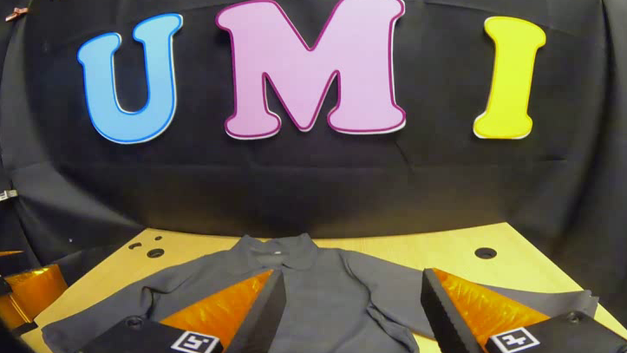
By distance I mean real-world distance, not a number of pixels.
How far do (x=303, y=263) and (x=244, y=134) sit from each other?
333 millimetres

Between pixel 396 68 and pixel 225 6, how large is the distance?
36.0 centimetres

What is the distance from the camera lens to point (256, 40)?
0.447m

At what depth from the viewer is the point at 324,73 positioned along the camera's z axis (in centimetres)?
47.0

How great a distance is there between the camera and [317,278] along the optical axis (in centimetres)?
53.0

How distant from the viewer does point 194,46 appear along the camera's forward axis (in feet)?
1.504

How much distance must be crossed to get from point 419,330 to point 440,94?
0.483m

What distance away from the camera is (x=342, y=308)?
0.423 meters

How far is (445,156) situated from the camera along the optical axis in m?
0.541

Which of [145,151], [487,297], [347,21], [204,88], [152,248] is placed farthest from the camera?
[152,248]

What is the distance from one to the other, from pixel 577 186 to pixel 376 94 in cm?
66.7

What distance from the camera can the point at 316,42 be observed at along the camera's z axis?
1.464 ft

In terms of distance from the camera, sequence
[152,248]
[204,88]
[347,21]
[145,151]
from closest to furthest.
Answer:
1. [347,21]
2. [204,88]
3. [145,151]
4. [152,248]

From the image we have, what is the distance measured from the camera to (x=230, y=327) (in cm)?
9.5

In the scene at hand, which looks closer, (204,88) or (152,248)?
(204,88)

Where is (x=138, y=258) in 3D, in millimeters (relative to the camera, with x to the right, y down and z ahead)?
(-470, 255, 607)

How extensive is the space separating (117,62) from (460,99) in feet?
2.488

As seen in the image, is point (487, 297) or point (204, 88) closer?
point (487, 297)

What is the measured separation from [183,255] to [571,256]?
42.50 inches

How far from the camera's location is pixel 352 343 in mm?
345

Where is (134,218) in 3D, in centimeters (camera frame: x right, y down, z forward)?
(-56.1, 16.0, 73.6)

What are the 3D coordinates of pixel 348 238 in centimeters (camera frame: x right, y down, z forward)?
(8.6, 18.2, 69.6)

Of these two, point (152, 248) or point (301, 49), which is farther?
point (152, 248)
